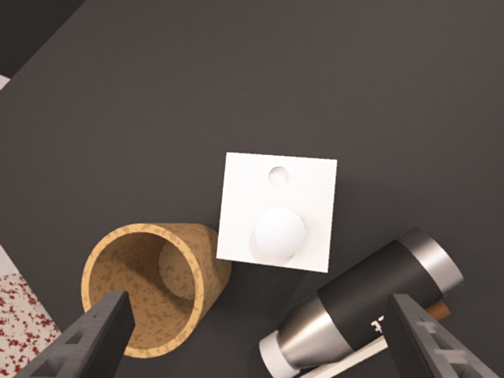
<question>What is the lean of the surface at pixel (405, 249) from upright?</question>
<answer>38 degrees.</answer>
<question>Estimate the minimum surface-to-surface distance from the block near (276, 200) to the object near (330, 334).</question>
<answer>1.7 centimetres.</answer>
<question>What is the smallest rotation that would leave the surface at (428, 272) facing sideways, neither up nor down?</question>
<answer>87 degrees.</answer>
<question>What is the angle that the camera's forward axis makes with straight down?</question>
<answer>10 degrees.</answer>
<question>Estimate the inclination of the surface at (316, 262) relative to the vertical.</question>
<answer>90 degrees.</answer>
